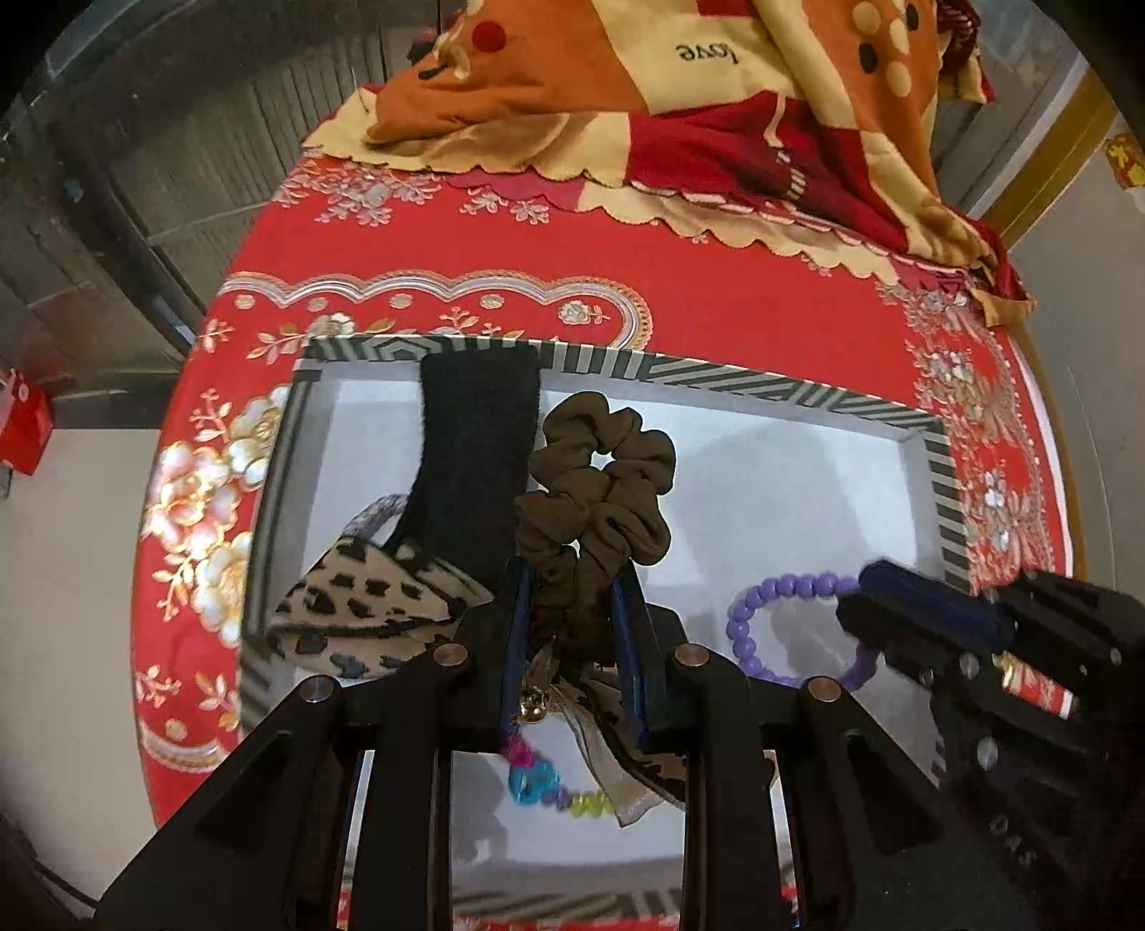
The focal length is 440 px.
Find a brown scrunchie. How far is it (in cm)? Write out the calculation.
Pixel: (610, 508)
Edge pixels: (554, 635), (631, 409)
Size in the image = √((631 - 554)² + (635 - 409)²) = 239 px
Physical size ≈ 6.9 cm
Distance from the camera = focal length · physical size / size in the image = 440 · 6.9 / 239 = 12.7 cm
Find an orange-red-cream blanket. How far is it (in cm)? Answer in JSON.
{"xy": [741, 137], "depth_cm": 25.9}
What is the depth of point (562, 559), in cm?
11.2
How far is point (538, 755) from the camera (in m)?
0.147
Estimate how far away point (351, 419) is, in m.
0.186
